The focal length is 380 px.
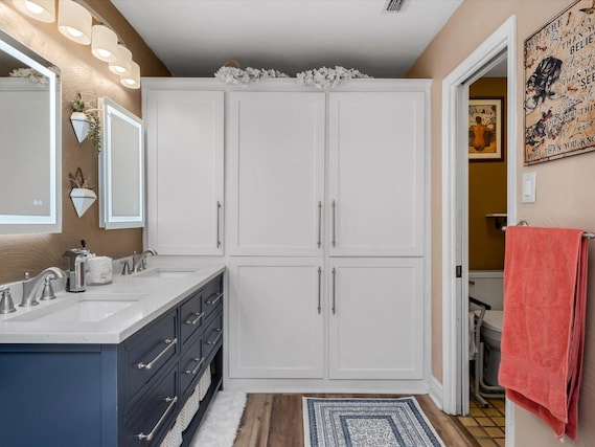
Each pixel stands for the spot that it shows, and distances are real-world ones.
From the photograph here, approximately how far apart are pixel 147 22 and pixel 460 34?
1.96m

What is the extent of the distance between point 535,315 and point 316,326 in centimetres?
158

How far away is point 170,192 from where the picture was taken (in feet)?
8.96

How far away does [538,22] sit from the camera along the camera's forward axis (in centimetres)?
153

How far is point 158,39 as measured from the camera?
2675mm

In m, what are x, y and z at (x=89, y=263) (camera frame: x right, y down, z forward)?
(-1.05, 0.20, 1.90)

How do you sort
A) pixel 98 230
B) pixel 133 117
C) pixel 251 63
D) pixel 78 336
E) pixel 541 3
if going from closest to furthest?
pixel 78 336, pixel 541 3, pixel 98 230, pixel 133 117, pixel 251 63

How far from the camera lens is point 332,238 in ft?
8.95

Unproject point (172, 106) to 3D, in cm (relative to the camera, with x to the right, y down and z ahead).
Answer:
(-91, -85, 273)

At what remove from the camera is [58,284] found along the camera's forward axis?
5.79ft

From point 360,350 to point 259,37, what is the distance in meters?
2.33

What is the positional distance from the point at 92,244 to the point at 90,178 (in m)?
0.36

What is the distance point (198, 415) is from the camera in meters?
2.17

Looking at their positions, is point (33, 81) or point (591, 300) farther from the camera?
point (33, 81)

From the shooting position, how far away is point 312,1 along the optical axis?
2208 millimetres

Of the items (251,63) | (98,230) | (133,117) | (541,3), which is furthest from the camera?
(251,63)

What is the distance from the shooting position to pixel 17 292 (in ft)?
4.90

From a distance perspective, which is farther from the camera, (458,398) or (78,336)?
(458,398)

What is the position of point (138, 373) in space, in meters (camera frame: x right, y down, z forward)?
(-0.54, 0.51, 1.29)

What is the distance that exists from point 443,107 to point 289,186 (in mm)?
1170

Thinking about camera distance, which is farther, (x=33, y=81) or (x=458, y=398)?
(x=458, y=398)

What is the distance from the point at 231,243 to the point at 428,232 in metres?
1.43

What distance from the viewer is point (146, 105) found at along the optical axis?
2727mm
